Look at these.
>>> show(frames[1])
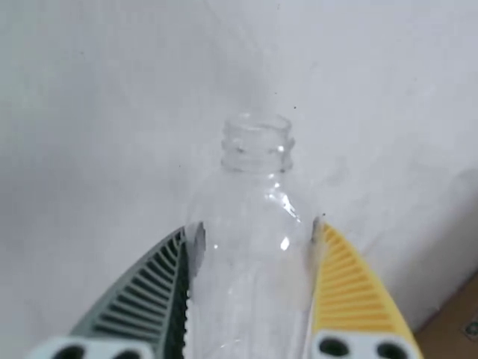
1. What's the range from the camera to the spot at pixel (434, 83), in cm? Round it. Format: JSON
{"value_cm": 18}
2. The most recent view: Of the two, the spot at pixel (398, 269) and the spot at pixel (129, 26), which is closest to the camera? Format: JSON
{"value": "spot at pixel (129, 26)"}
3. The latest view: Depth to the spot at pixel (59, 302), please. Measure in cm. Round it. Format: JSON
{"value_cm": 17}
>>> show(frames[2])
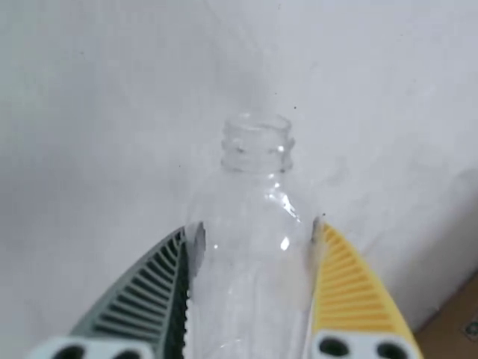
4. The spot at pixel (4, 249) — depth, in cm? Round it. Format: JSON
{"value_cm": 17}
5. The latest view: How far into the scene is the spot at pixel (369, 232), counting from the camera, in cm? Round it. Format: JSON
{"value_cm": 19}
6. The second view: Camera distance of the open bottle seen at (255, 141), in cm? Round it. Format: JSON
{"value_cm": 17}
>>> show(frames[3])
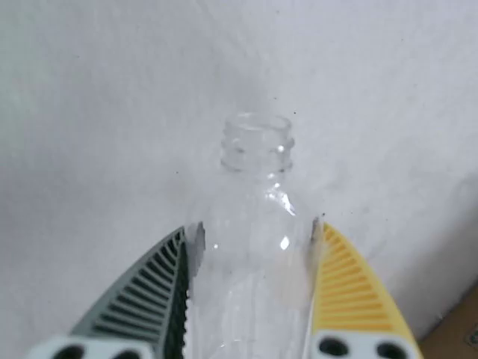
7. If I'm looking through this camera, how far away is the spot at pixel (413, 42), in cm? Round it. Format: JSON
{"value_cm": 17}
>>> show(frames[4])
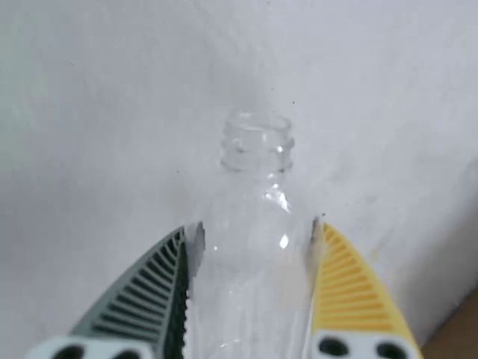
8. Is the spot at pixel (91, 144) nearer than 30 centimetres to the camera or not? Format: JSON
{"value": true}
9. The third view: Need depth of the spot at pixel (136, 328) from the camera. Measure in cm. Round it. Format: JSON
{"value_cm": 8}
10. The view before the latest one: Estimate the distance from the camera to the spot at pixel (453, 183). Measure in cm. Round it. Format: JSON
{"value_cm": 18}
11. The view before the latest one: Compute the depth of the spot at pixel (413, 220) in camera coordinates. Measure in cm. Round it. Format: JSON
{"value_cm": 18}
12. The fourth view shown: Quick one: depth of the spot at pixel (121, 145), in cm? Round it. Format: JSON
{"value_cm": 16}
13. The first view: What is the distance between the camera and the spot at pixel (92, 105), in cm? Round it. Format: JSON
{"value_cm": 16}
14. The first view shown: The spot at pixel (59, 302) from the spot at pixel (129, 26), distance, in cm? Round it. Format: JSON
{"value_cm": 14}
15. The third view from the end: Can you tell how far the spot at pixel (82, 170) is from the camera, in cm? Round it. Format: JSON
{"value_cm": 17}
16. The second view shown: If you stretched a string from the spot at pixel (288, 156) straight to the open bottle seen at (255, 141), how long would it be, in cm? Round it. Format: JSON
{"value_cm": 2}
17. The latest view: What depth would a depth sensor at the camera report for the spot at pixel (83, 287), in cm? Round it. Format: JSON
{"value_cm": 17}
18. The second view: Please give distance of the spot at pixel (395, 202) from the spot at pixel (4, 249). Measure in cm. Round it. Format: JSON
{"value_cm": 20}
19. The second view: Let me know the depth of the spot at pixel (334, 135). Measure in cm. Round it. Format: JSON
{"value_cm": 18}
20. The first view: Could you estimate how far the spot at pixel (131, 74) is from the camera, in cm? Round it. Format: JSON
{"value_cm": 16}
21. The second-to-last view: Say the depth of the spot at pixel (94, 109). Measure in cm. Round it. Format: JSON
{"value_cm": 16}
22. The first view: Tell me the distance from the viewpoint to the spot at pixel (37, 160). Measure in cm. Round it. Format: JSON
{"value_cm": 16}
